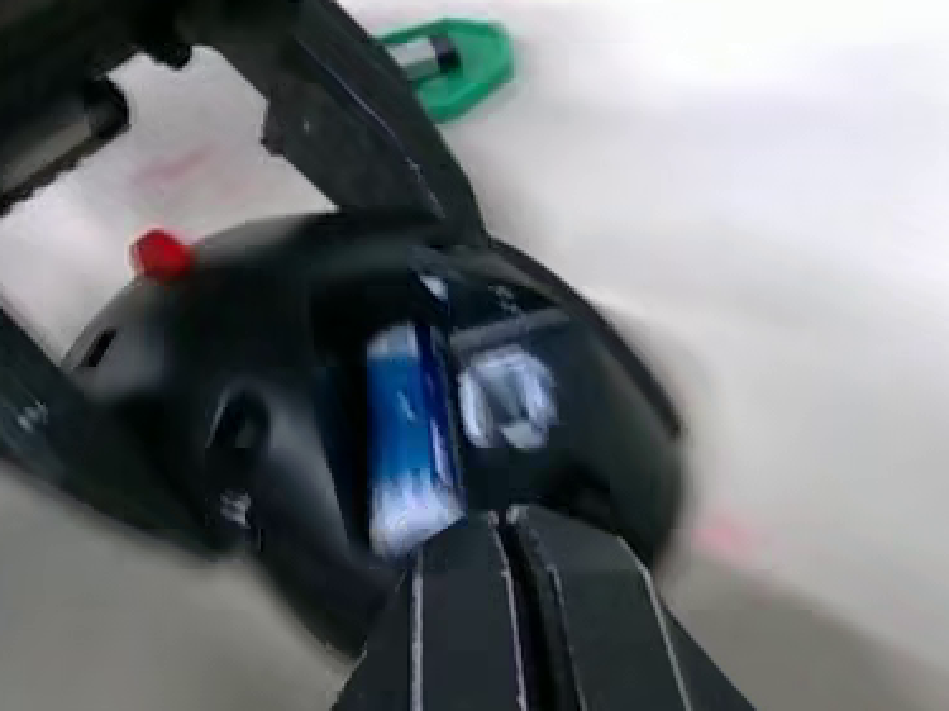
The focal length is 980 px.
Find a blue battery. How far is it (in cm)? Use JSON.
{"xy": [416, 494], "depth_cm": 11.8}
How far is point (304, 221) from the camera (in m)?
0.153
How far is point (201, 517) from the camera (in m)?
0.131
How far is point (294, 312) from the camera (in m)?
0.132
